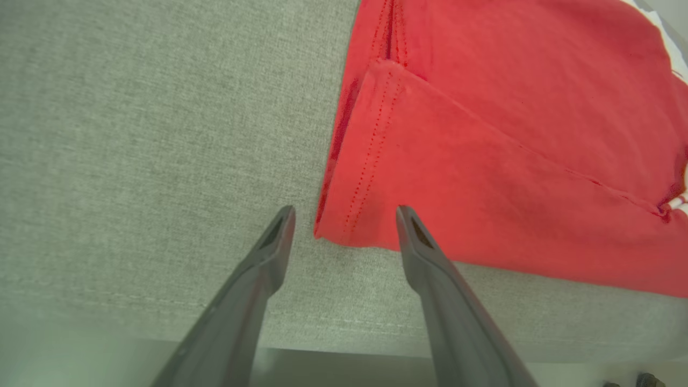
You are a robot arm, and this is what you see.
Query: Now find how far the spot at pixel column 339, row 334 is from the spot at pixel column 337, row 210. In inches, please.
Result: 2.6 inches
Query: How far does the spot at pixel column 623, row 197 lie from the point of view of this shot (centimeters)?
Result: 17.3 centimeters
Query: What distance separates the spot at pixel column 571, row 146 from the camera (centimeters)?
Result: 17.1 centimeters
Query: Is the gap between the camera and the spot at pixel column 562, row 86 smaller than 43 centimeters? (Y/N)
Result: Y
